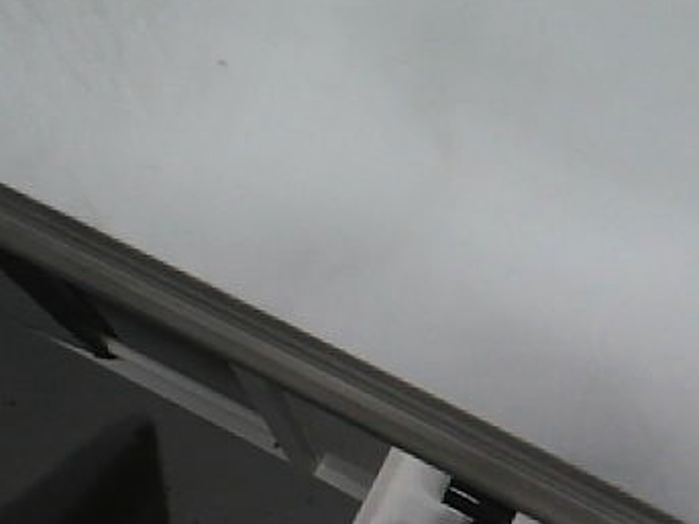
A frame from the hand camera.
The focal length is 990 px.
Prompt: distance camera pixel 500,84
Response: About 0.243 meters from the camera.

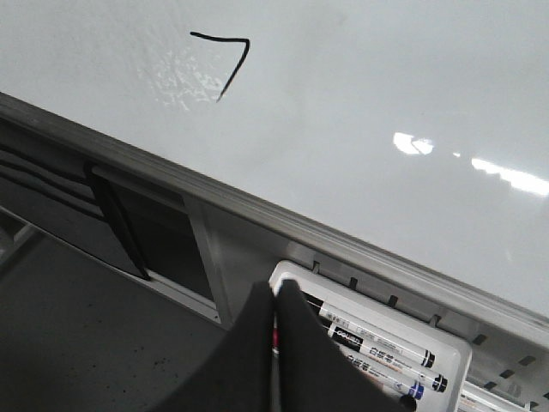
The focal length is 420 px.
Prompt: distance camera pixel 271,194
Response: About 0.310 meters from the camera.

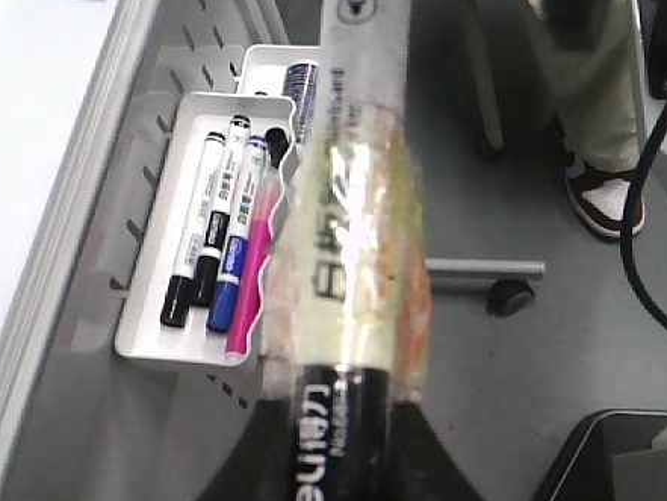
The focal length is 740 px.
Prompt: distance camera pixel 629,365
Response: About 1.097 meters from the camera.

